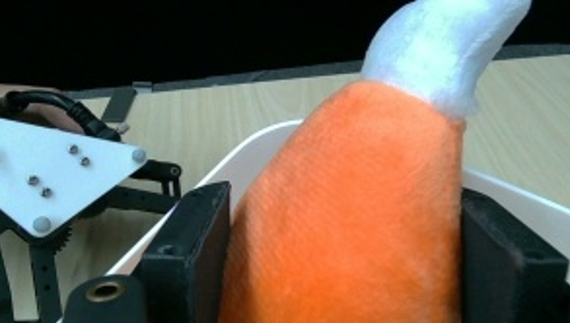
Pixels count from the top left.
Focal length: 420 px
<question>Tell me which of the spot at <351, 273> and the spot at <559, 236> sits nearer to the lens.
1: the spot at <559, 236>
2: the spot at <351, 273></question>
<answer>2</answer>
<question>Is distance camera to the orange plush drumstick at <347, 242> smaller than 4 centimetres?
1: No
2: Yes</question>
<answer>1</answer>
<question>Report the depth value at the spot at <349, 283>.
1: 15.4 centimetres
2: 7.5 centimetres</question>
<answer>2</answer>
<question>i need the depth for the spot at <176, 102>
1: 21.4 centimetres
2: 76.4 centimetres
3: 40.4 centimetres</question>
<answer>3</answer>
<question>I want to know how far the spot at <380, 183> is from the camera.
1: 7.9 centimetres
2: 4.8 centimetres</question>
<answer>1</answer>
